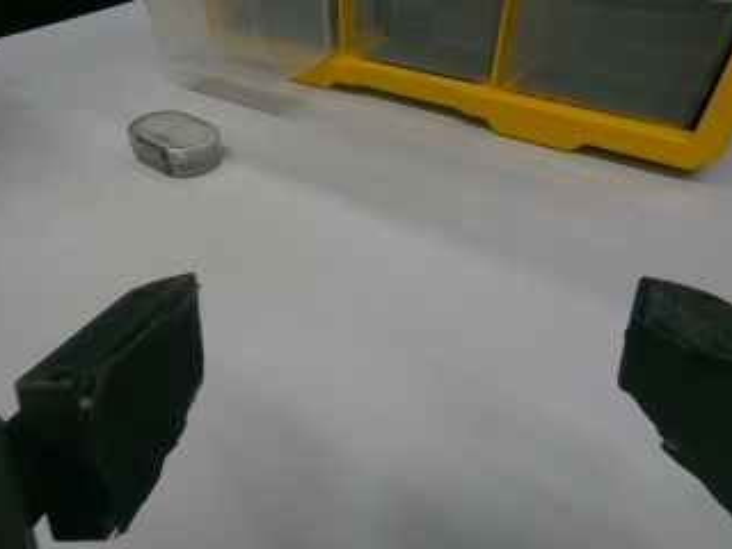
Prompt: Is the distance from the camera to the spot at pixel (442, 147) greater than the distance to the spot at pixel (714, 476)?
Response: Yep.

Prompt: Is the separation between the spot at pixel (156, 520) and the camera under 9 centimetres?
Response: Nope.

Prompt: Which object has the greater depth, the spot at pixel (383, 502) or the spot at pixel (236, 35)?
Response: the spot at pixel (236, 35)

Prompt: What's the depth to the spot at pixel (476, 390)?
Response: Around 18.4 centimetres.

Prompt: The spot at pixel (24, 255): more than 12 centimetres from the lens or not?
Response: Yep.

